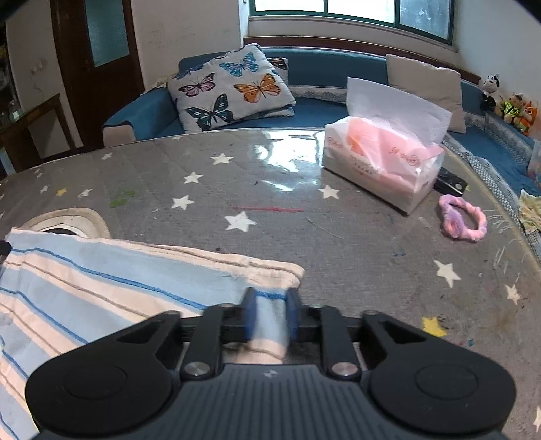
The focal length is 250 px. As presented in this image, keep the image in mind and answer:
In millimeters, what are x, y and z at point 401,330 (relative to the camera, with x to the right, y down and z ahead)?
(44, 32, 72)

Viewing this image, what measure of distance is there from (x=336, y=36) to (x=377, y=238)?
220.0 centimetres

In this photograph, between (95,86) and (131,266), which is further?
(95,86)

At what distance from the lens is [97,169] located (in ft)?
1.091

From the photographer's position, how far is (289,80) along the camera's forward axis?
53.52 inches

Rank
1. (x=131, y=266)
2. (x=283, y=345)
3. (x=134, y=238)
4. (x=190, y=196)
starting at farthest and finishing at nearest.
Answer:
(x=190, y=196)
(x=134, y=238)
(x=131, y=266)
(x=283, y=345)

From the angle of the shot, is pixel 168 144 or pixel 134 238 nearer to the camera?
pixel 134 238

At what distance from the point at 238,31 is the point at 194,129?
2.809ft

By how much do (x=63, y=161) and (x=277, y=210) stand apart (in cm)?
49.4

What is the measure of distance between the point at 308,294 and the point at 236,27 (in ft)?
5.890

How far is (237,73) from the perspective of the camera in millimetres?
1134

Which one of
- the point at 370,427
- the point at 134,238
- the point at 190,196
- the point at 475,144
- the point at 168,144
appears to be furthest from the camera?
the point at 475,144

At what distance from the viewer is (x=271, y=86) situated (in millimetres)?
1155

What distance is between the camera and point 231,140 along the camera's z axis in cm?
34.7

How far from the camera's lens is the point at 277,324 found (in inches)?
5.48

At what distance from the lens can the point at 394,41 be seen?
4.997 feet

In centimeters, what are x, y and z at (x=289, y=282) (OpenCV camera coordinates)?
(1.3, 3.3, 17.3)

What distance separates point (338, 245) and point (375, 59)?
5.317 ft

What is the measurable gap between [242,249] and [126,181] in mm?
208

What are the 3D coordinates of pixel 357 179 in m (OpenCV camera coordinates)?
(0.093, -0.058, 0.251)

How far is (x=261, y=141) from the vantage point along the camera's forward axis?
33.8cm

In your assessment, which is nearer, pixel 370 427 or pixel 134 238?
pixel 370 427

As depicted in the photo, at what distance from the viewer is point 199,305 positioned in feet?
0.528
